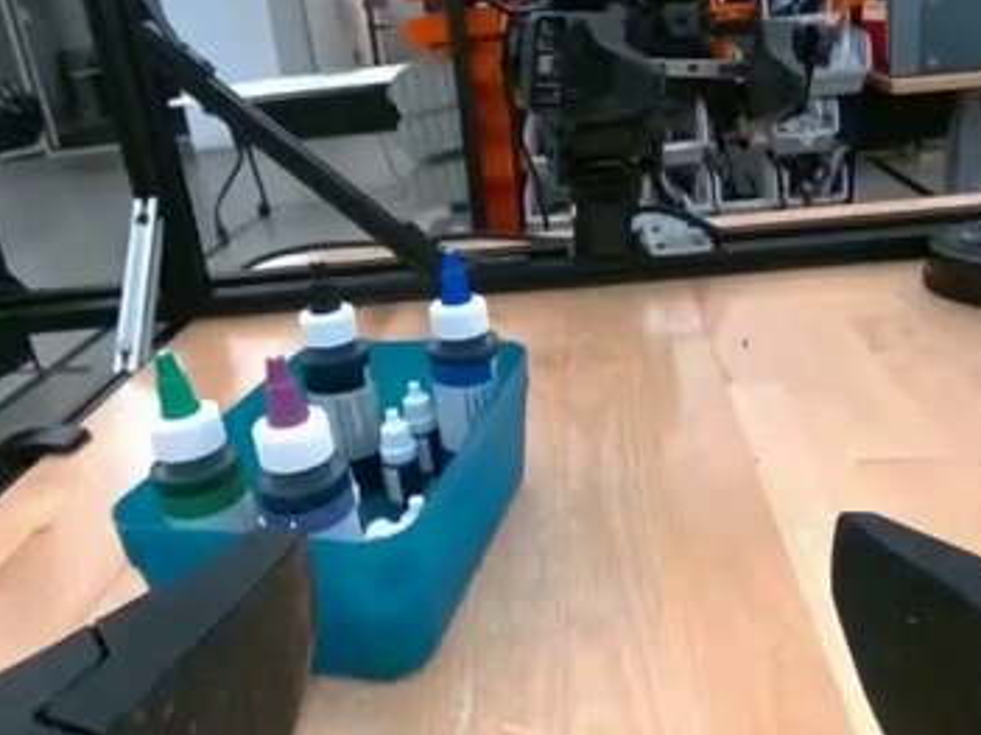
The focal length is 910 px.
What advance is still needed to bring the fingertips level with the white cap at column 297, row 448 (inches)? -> About 8.0 inches
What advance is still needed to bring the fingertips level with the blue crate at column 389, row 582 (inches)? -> About 7.1 inches
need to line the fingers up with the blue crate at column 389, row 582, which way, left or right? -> Left
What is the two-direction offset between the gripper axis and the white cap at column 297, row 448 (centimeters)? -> Left: 8.1 centimeters / down: 7.8 centimeters
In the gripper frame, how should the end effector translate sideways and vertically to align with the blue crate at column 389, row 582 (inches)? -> Left: 1.8 inches / down: 4.7 inches
